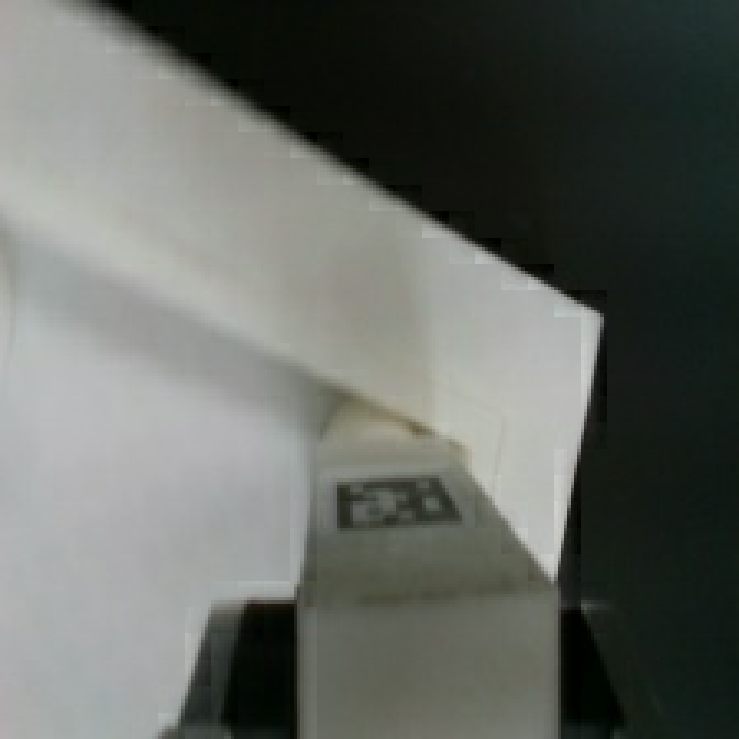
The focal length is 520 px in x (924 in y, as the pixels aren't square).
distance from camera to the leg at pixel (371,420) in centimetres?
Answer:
13.3
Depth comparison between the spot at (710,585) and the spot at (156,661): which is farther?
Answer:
spot at (710,585)
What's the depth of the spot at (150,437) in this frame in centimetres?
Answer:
14.5
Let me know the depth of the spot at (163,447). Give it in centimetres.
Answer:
14.6
